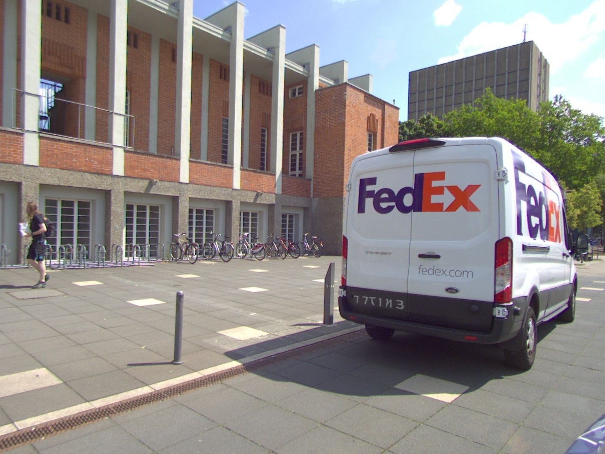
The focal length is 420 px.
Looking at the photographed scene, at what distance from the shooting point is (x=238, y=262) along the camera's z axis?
1618 cm

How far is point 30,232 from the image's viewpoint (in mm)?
8497

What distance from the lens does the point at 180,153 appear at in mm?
16907

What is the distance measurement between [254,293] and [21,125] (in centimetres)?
955

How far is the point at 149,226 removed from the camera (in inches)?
660

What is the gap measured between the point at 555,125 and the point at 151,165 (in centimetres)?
5299

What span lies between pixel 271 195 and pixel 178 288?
1223 cm

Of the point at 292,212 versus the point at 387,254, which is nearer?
the point at 387,254

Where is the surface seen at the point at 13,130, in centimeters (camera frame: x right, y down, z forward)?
(-1051, -339, 1416)

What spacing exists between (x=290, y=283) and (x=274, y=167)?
11287 millimetres

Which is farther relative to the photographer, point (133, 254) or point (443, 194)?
point (133, 254)

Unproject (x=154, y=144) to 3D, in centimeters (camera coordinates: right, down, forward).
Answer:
(-688, -366, 1870)

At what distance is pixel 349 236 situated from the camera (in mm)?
5446

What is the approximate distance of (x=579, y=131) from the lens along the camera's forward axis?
53.5 m

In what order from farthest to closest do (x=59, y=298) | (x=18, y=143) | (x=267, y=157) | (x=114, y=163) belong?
(x=267, y=157)
(x=114, y=163)
(x=18, y=143)
(x=59, y=298)

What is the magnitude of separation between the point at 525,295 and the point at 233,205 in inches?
612

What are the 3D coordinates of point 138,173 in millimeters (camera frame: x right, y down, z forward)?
(-6278, -1958, 15413)

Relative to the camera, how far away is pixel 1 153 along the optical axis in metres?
11.8

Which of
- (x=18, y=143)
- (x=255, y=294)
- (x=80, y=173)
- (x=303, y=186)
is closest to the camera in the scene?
(x=255, y=294)

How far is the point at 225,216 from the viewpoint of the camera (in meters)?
19.4

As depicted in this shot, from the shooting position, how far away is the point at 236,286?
10329 mm

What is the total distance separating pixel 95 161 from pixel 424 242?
12935 millimetres

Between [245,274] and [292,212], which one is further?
[292,212]
